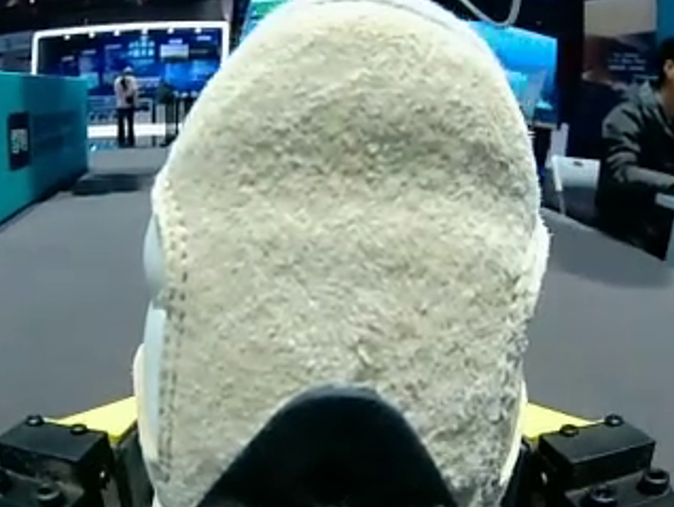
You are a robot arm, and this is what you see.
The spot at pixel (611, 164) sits 118 cm from the camera.
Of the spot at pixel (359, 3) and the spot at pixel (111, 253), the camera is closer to the spot at pixel (359, 3).
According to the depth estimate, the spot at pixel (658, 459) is 12 cm from the camera.
